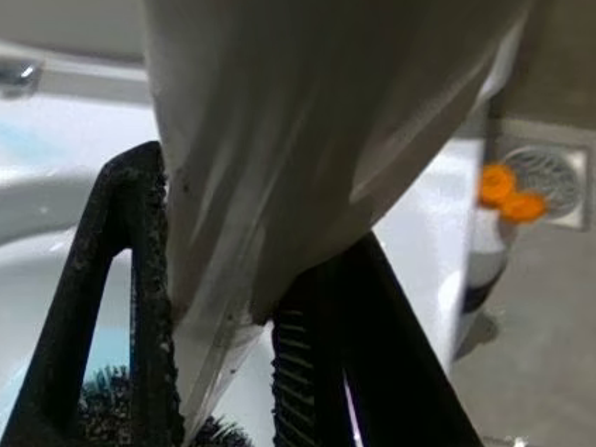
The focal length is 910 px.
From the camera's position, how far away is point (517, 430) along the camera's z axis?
87.7 centimetres

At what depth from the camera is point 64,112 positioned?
520mm

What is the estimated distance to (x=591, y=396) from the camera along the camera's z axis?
35.29 inches

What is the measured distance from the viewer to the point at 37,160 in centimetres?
50.5

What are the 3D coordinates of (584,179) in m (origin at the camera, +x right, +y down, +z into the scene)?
(0.290, -0.046, 1.013)

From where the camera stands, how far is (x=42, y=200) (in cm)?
52.1

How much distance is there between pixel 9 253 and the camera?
1.794 ft

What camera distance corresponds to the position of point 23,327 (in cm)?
57.8

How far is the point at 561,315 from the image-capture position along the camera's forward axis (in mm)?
939

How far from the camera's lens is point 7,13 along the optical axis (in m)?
0.471
